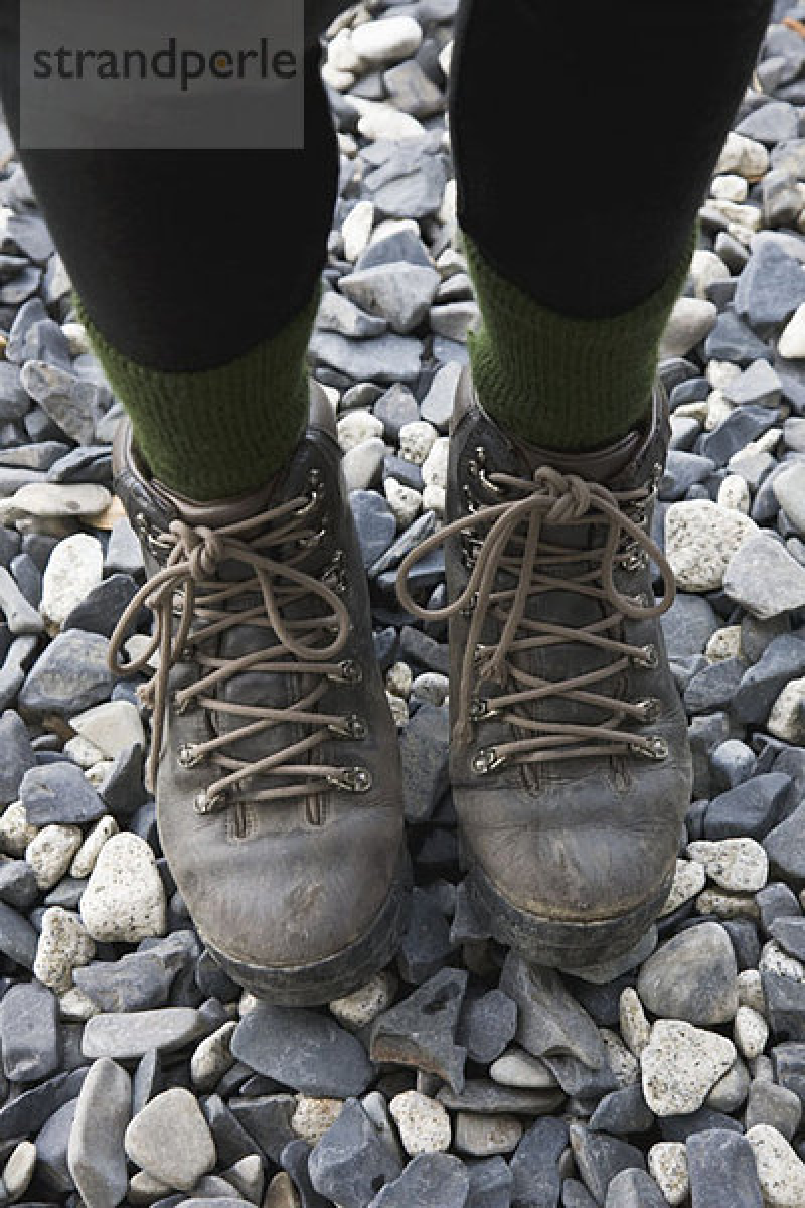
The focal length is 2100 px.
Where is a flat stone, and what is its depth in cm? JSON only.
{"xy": [302, 1051], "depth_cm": 91.8}
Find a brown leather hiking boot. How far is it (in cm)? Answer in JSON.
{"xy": [268, 725], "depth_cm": 93.4}
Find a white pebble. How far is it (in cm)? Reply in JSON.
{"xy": [123, 892], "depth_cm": 97.6}
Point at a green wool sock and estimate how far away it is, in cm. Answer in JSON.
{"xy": [216, 411], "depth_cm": 85.1}
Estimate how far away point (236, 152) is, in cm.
77.8
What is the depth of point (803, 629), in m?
1.083
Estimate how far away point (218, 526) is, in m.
0.907
